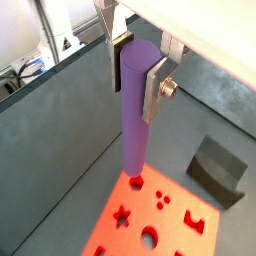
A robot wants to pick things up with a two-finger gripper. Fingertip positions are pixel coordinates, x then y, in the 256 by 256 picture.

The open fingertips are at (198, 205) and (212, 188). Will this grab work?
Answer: No

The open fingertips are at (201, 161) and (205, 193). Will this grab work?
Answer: Yes

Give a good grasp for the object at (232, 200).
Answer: [[200, 187], [207, 168]]

